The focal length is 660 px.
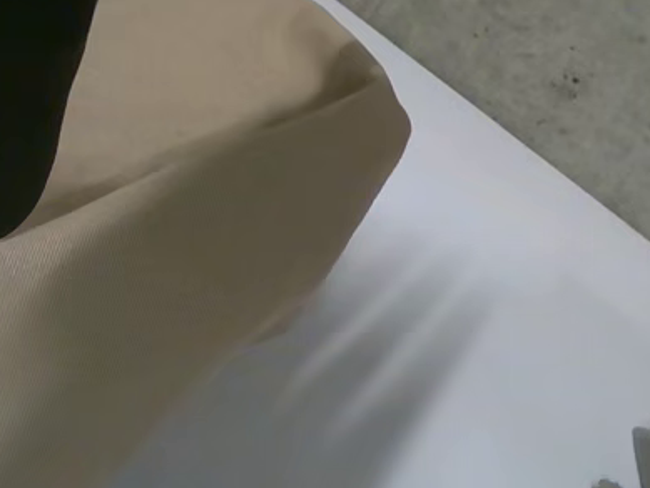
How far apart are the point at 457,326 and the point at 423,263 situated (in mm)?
46

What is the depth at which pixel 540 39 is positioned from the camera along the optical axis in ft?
1.898

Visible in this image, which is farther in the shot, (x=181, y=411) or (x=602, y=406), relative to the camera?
(x=602, y=406)

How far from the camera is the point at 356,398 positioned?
0.280 meters

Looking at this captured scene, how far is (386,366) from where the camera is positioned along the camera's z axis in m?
0.302

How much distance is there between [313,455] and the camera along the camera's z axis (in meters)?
0.253

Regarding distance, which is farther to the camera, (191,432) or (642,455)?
(642,455)

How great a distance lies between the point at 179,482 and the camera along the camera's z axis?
0.225 metres

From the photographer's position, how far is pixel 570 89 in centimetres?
57.9

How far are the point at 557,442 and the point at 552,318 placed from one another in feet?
0.322

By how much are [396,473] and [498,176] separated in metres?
0.318

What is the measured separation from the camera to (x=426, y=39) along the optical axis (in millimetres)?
635

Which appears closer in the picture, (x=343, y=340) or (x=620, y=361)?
(x=343, y=340)

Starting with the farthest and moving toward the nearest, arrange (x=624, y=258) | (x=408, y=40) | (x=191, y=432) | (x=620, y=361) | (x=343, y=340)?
(x=408, y=40) > (x=624, y=258) > (x=620, y=361) > (x=343, y=340) > (x=191, y=432)

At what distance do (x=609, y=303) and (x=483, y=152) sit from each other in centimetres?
16.6

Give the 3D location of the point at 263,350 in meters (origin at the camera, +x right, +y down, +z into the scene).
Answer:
(-0.025, 0.043, 0.277)

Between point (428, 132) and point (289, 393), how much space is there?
0.308 metres

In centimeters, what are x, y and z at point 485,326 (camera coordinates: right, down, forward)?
(8.8, 4.5, 35.7)

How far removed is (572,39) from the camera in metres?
0.564

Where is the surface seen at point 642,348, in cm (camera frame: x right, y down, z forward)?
(21.0, 7.0, 42.3)

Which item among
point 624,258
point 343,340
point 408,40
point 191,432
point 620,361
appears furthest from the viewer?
point 408,40

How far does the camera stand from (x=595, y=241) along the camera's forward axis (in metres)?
0.521

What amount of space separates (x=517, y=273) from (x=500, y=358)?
0.090 meters
